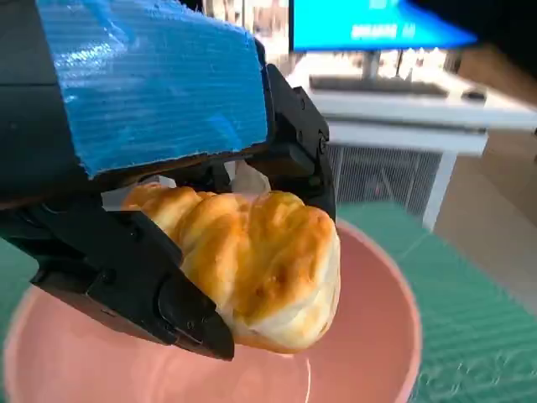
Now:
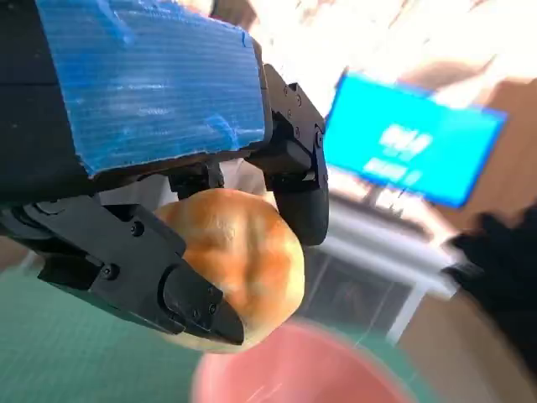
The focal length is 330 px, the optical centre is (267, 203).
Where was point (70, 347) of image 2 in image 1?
out of view
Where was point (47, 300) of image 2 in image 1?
out of view
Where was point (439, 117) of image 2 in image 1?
out of view
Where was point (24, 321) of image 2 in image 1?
out of view
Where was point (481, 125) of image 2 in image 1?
out of view
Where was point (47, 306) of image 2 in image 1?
out of view
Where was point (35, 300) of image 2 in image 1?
out of view
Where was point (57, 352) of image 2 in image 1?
out of view
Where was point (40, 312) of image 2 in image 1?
out of view
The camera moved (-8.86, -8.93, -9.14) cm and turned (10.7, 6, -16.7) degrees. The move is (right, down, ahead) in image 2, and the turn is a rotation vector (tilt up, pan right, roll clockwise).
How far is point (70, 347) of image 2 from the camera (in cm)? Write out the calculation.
In image 1: out of view, so can't triangulate
Estimated depth ≈ 32.5 cm
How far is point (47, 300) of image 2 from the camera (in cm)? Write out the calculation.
In image 1: out of view, so can't triangulate
Estimated depth ≈ 36.8 cm
